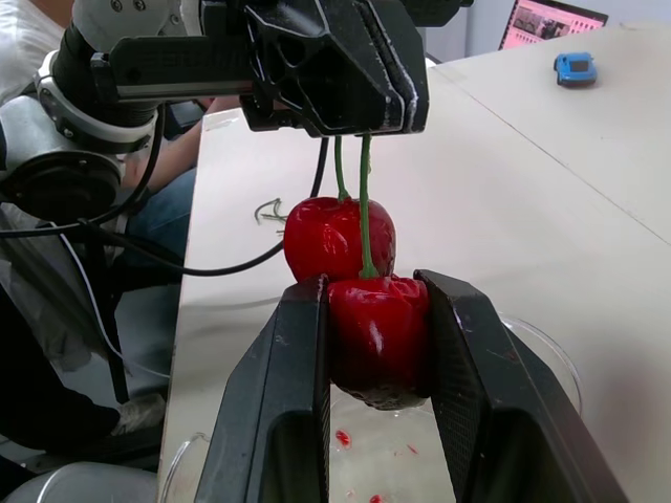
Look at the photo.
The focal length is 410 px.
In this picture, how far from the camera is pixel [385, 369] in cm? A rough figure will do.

8cm

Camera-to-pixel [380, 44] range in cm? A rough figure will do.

7cm

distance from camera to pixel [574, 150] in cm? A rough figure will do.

42cm

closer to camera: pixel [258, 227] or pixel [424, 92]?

pixel [424, 92]

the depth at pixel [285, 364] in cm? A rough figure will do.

6cm

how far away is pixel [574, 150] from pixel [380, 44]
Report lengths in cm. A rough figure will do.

43cm

